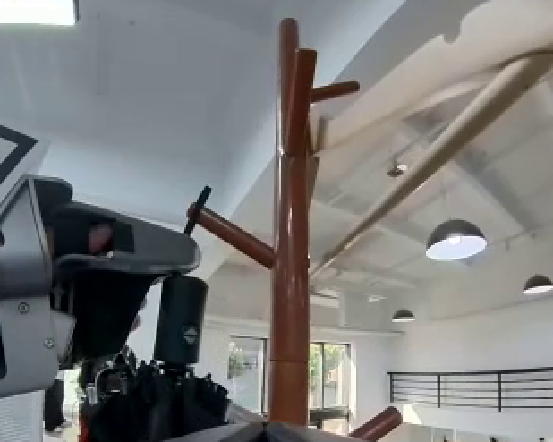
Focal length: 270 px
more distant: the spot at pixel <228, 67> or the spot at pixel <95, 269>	the spot at pixel <228, 67>
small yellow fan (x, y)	not in frame
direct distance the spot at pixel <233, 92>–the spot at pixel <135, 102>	1.0 m
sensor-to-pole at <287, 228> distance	0.2 m
